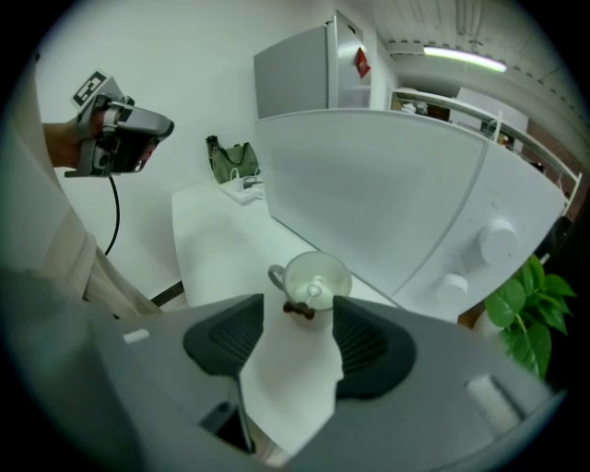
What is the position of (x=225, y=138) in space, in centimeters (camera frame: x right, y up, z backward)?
(-44.1, 57.7, -71.2)

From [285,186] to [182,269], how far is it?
0.311m

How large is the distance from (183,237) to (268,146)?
367mm

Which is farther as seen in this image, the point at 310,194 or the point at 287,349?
the point at 310,194

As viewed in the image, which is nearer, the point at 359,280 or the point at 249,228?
the point at 359,280

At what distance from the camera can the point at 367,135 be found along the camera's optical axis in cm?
11.8

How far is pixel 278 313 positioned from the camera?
207 millimetres

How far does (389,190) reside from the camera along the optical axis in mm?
131

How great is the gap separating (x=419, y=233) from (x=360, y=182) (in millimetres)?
89

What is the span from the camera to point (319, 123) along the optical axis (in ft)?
0.494

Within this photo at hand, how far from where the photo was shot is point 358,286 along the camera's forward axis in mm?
232

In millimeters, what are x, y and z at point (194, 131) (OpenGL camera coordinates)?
(-574, 568, -578)

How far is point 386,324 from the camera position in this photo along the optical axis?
0.051 m

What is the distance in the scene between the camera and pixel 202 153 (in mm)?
671

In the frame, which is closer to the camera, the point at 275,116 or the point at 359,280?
the point at 275,116

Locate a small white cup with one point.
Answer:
(313,277)

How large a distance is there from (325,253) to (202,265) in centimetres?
28.4

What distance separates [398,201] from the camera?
0.128m
